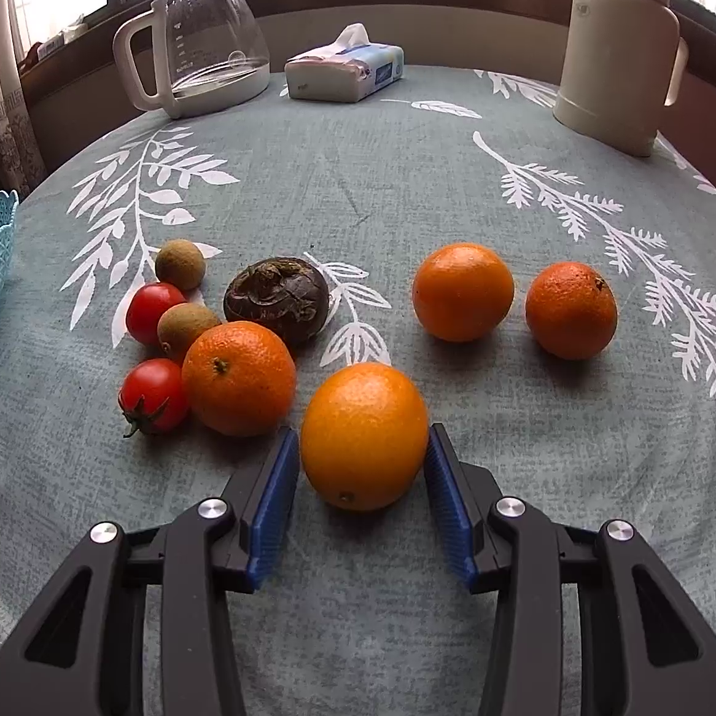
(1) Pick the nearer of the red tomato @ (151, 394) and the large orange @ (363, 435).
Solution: The large orange, I think.
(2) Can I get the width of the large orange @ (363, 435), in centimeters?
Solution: Around 3.4 cm, I'd say.
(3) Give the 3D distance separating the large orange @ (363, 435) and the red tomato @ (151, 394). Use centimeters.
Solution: About 7.6 cm, straight-line.
